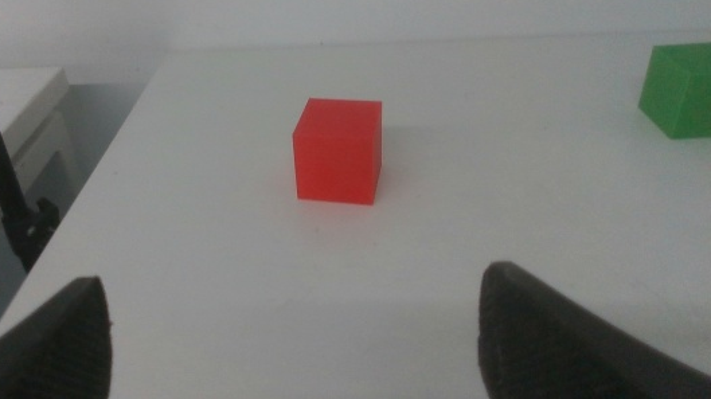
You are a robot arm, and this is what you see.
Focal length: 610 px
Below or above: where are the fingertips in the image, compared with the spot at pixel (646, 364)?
The fingertips appear above the spot at pixel (646, 364) in the image.

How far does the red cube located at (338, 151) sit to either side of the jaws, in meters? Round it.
From here, 0.03 meters right.

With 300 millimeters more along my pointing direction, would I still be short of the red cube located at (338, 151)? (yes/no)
No

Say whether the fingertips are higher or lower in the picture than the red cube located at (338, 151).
The fingertips are lower in the picture.

